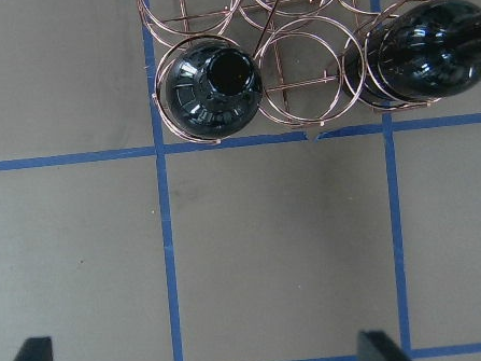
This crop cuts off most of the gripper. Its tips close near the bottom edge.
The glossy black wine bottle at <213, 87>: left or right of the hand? Right.
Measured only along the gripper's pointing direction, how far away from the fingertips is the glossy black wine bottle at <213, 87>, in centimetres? Around 11.6cm.
